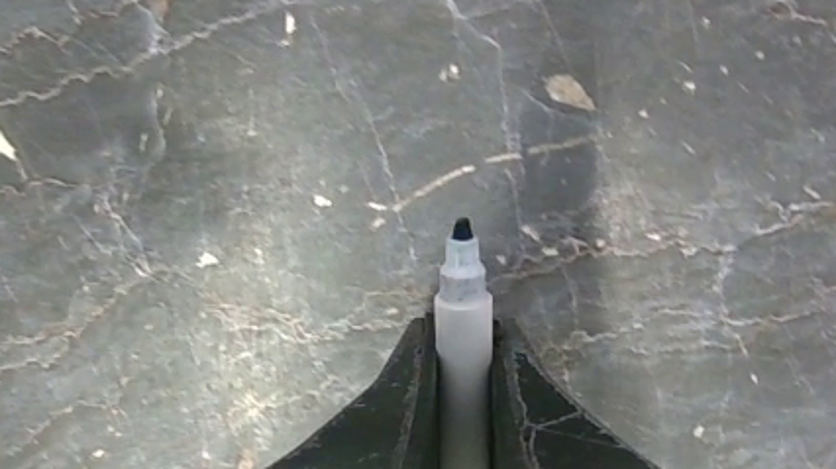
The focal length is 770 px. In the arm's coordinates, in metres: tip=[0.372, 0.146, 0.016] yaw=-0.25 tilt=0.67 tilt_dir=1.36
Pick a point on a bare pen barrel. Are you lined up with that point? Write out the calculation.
Bare pen barrel: at (468, 434)
Going straight down, the gripper lands at: (467, 343)
Offset right in the picture: about 0.001 m
Offset up in the picture: about -0.009 m
Picture right, in the arm's axes = (cos(yaw), sin(yaw)) = (cos(-0.25), sin(-0.25)) = (0.969, -0.247)
Picture up, in the arm's axes = (-sin(yaw), cos(yaw)) = (0.247, 0.969)
Move = offset right * picture right + offset up * picture up = 0.001 * (0.969, -0.247) + (-0.009) * (0.247, 0.969) = (-0.001, -0.009) m
Goal = tip + move = (0.372, 0.146) + (-0.001, -0.009) = (0.371, 0.137) m
Distance to move = sqrt((-0.001)^2 + (-0.009)^2) = 0.009 m
Lined up (within 0.02 m)? 0.009 < 0.02, so yes
